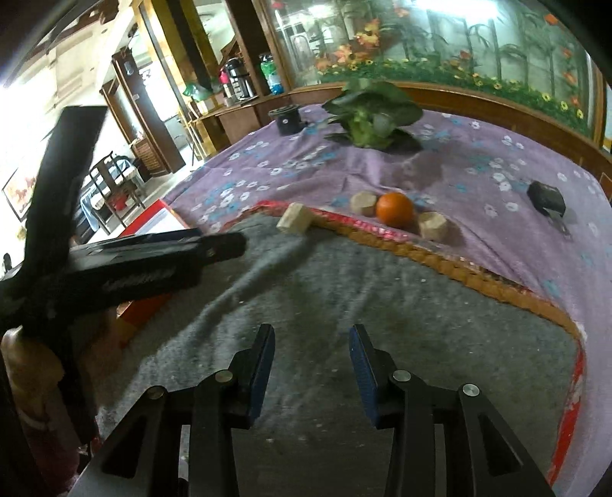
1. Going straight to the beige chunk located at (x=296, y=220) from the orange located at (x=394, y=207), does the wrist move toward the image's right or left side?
left
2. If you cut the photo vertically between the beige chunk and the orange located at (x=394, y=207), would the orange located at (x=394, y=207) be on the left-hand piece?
no
